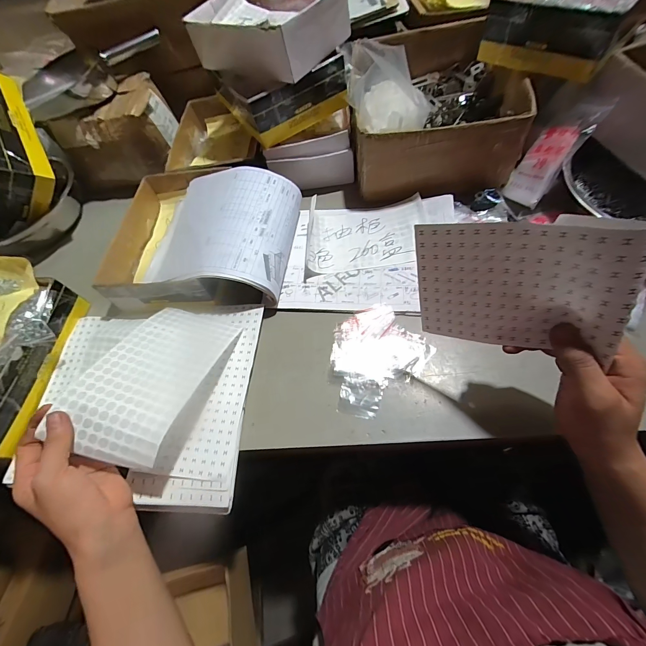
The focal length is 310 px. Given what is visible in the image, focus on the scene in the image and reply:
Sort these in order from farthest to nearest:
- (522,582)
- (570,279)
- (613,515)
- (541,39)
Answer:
(541,39), (613,515), (522,582), (570,279)

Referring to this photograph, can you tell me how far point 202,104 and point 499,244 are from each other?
75.1cm

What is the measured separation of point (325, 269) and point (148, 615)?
0.45 m

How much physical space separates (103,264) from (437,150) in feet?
1.78

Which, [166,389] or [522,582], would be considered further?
[166,389]

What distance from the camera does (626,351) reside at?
246 millimetres

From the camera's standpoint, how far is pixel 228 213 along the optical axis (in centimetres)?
47.5

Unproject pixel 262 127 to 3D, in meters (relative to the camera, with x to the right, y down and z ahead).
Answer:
(-0.099, -0.322, 0.515)

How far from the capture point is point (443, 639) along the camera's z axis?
0.737ft

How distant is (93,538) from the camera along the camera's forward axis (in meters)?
0.28

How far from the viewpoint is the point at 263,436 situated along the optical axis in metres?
0.38

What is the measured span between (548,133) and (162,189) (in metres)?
0.68

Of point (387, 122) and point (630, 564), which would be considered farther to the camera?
point (387, 122)

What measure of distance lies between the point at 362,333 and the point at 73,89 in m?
0.65

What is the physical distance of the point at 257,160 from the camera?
0.56 m

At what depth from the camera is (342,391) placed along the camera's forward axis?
39.8cm

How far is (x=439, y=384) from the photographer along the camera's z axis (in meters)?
0.40

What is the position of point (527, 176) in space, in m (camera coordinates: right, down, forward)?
(0.336, -0.241, 0.513)

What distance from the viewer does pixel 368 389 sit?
39.6cm

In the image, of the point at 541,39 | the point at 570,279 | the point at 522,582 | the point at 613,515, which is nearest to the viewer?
the point at 570,279

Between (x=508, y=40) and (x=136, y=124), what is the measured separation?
64.6 cm

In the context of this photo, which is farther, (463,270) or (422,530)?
(422,530)

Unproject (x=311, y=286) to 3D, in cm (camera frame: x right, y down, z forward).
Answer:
(-1.8, -5.6, 48.6)
